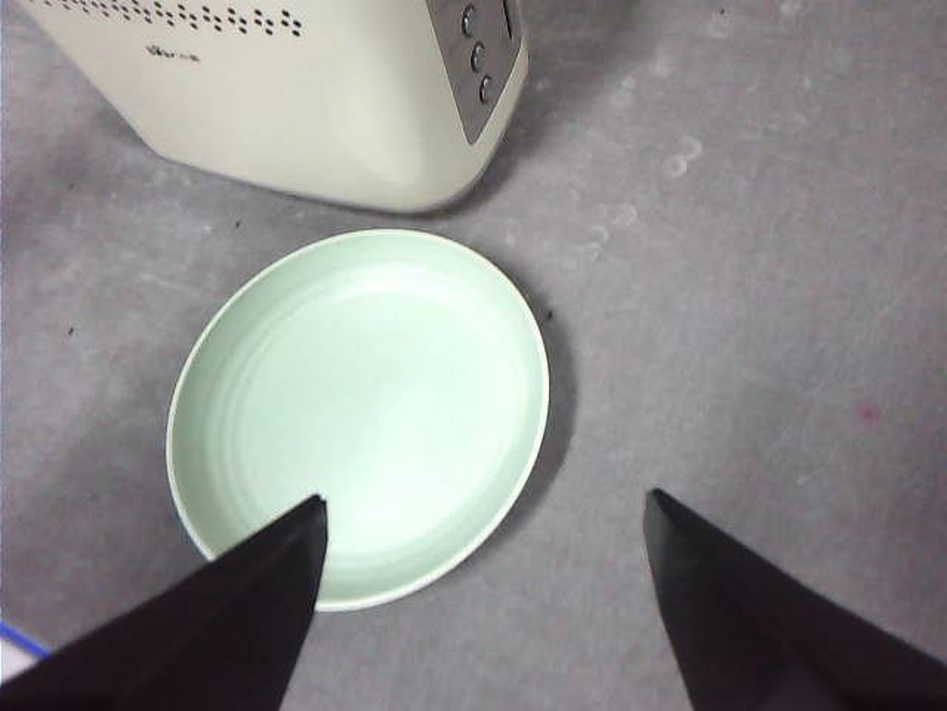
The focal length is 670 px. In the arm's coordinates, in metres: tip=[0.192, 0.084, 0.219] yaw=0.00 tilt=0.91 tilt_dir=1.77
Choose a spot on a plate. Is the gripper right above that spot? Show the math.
Plate: at (363, 408)
Where the gripper would land: (590, 640)
Gap right in the picture ≈ -0.111 m
Gap up in the picture ≈ 0.113 m
Picture right, in the arm's axes = (cos(yaw), sin(yaw)) = (cos(0.00), sin(0.00)) = (1.000, 0.000)
Picture up, in the arm's axes = (-sin(yaw), cos(yaw)) = (0.000, 1.000)
Move = gap right * picture right + gap up * picture up = -0.111 * (1.000, 0.000) + 0.113 * (0.000, 1.000) = (-0.111, 0.113) m
Goal = tip + move = (0.192, 0.084) + (-0.111, 0.113) = (0.081, 0.197) m
Length of the move = sqrt((-0.111)^2 + 0.113^2) = 0.158 m
Lined up (within 0.02 m)? 0.158 >= 0.02, so no
